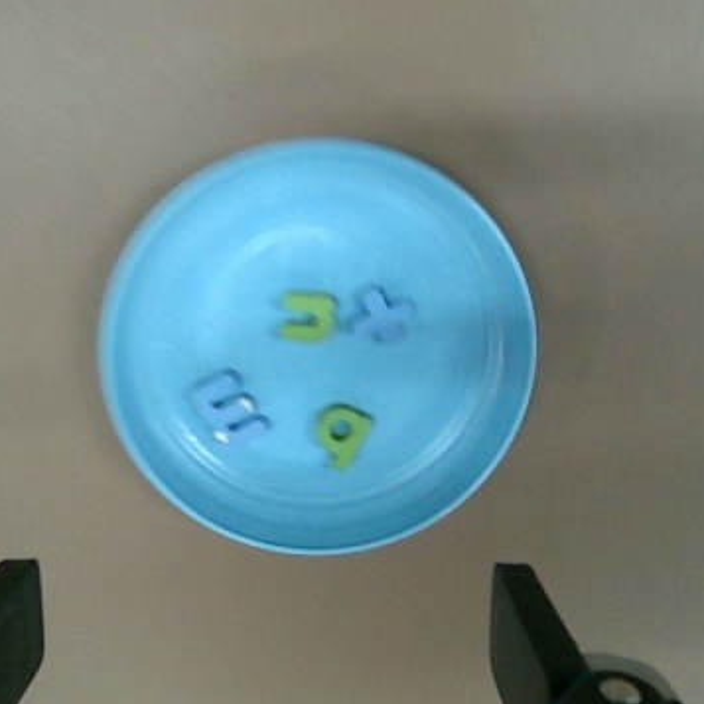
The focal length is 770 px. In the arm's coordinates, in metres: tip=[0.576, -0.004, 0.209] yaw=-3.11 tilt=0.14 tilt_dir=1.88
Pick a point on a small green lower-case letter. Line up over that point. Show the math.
Small green lower-case letter: at (344, 426)
Where the gripper would land: (275, 348)
Offset right in the image: about 0.034 m
Offset up in the image: about -0.042 m
Image right, in the arm's axes = (cos(yaw), sin(yaw)) = (cos(-3.11), sin(-3.11)) = (-1.000, -0.032)
Image up, in the arm's axes = (-sin(yaw), cos(yaw)) = (0.032, -1.000)
Move = offset right * image right + offset up * image up = 0.034 * (-1.000, -0.032) + (-0.042) * (0.032, -1.000) = (-0.035, 0.041) m
New position = tip + move = (0.576, -0.004) + (-0.035, 0.041) = (0.541, 0.037) m
Distance to move = sqrt((-0.035)^2 + 0.041^2) = 0.054 m
Lined up before the move (within 0.02 m)? 0.054 >= 0.02, so no
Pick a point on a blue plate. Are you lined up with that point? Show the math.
Blue plate: at (318, 334)
Where the gripper would land: (275, 348)
Offset right in the image: about 0.021 m
Offset up in the image: about 0.008 m
Image right, in the arm's axes = (cos(yaw), sin(yaw)) = (cos(-3.11), sin(-3.11)) = (-1.000, -0.032)
Image up, in the arm's axes = (-sin(yaw), cos(yaw)) = (0.032, -1.000)
Move = offset right * image right + offset up * image up = 0.021 * (-1.000, -0.032) + 0.008 * (0.032, -1.000) = (-0.021, -0.009) m
New position = tip + move = (0.576, -0.004) + (-0.021, -0.009) = (0.555, -0.013) m
Distance to move = sqrt((-0.021)^2 + (-0.009)^2) = 0.023 m
Lined up (within 0.02 m)? 0.023 >= 0.02, so no
